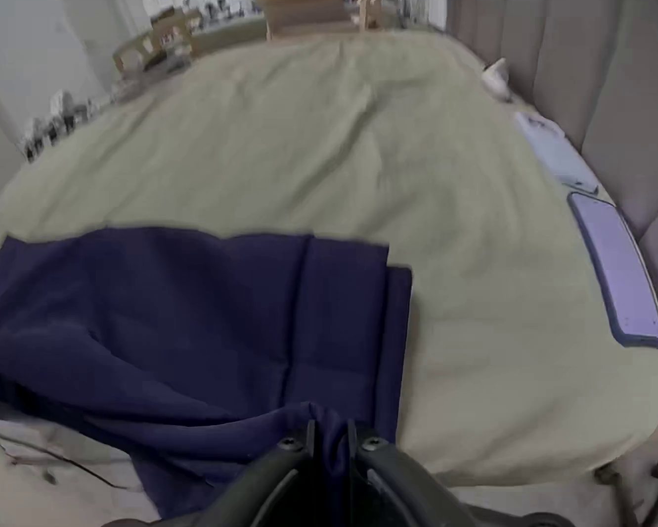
**Camera-to-spot at pixel (273, 175) range?**
Its depth is about 0.270 m.

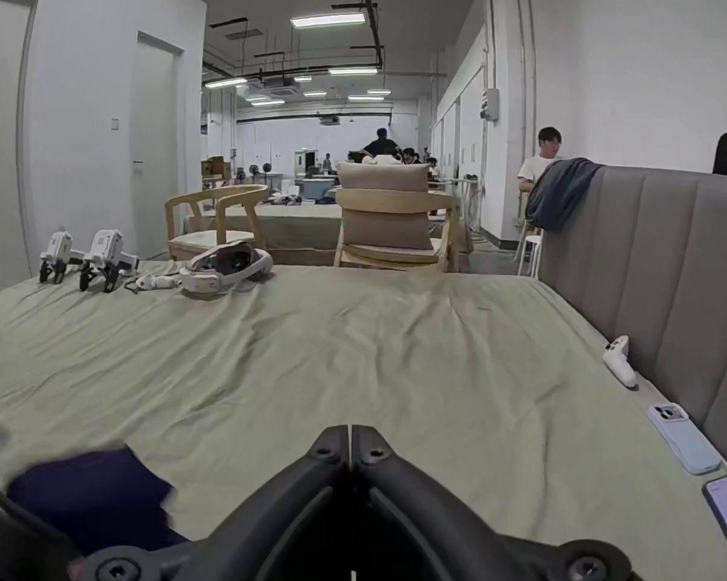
**Camera-to-spot at pixel (187, 87) range?**
Its depth is about 3.034 m.

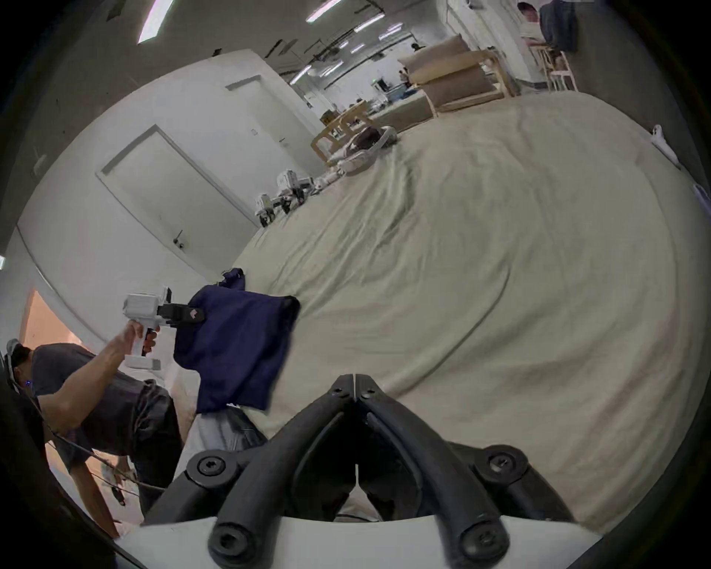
**Camera-to-spot at pixel (279, 155) range?**
Its depth is about 2.445 m.

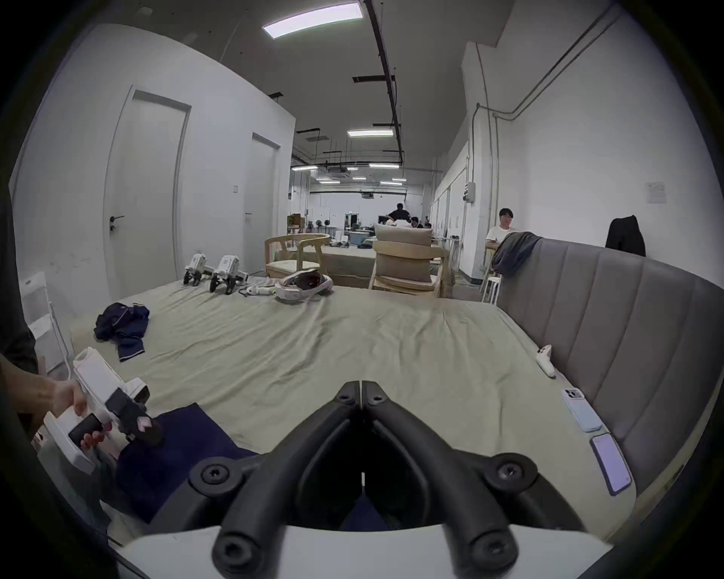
**Camera-to-spot at pixel (405, 198) range?**
Its depth is about 7.250 m.

